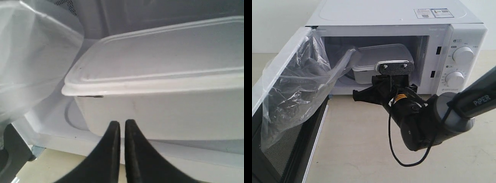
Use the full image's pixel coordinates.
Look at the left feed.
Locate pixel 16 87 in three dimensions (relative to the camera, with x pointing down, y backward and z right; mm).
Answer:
(3, -134, -74)

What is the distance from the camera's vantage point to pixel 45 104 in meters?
0.245

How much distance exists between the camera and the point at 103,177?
0.202ft

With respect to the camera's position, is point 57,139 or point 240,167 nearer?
point 240,167

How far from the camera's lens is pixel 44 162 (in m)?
0.243

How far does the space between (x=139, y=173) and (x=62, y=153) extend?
0.702 ft

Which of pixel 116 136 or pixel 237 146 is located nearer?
pixel 116 136

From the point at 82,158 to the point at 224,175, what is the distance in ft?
0.513

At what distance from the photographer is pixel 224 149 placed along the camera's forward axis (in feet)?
0.538

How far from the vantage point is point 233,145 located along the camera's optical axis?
0.541ft

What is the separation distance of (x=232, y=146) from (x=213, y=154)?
0.76 inches

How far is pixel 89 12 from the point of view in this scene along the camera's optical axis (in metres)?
0.386

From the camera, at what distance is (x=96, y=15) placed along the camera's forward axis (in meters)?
0.392

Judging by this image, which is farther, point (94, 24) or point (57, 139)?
point (94, 24)

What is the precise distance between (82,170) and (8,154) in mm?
186

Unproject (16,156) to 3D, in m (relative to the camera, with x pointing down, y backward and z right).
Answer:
(0.084, -0.218, -0.120)

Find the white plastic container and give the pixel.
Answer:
(164, 110)

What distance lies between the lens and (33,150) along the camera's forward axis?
23.8cm
